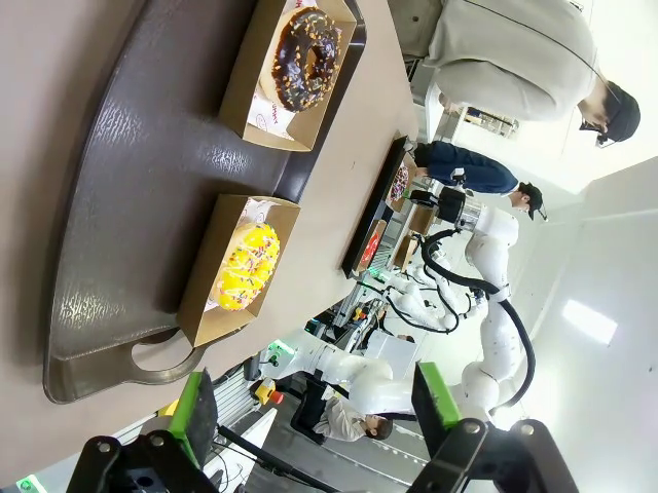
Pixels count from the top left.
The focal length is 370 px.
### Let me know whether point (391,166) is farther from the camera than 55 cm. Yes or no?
Yes.

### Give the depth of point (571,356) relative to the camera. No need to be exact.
About 276 cm.

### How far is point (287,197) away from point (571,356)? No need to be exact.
About 341 cm.

